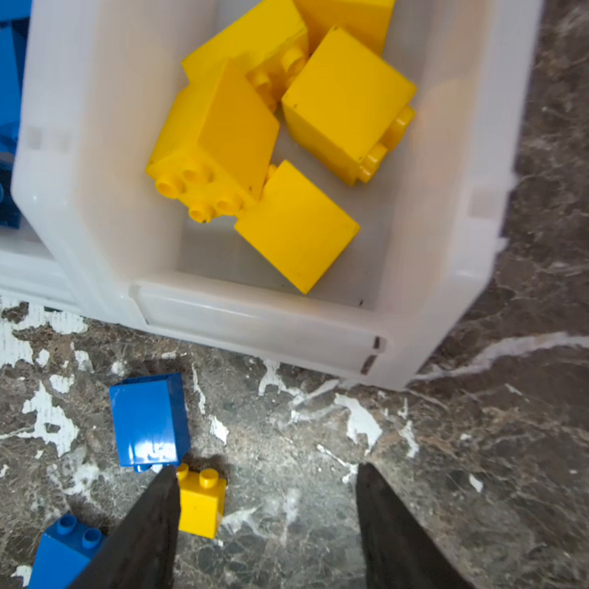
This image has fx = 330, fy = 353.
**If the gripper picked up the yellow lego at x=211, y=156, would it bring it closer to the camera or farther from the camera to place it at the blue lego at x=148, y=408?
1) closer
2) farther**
2)

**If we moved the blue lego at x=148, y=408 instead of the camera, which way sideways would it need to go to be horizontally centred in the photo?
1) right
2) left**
1)

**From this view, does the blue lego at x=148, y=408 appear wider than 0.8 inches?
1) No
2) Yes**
2)

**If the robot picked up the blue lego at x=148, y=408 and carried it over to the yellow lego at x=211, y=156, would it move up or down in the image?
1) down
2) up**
2)

